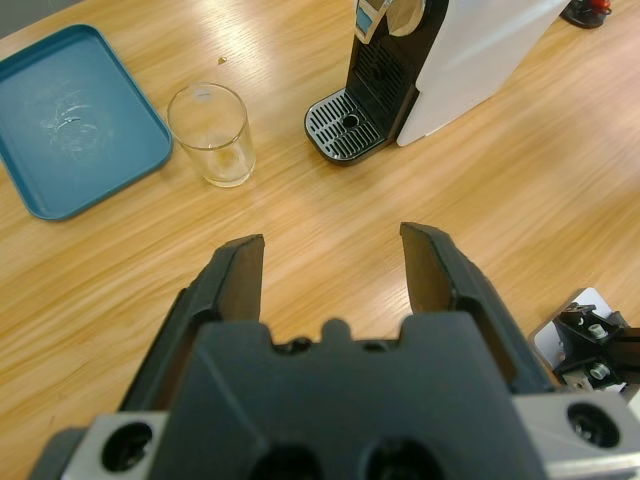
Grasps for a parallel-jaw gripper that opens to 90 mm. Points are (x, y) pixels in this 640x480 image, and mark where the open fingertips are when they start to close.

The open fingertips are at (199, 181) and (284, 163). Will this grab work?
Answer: No

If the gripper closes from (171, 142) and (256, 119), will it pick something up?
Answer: Yes

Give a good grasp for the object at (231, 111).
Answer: [[169, 142], [255, 114]]

